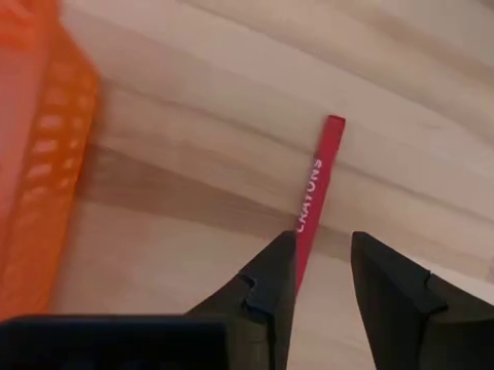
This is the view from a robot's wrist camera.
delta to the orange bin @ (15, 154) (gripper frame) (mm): 83 to the left / 33 up / 13 back
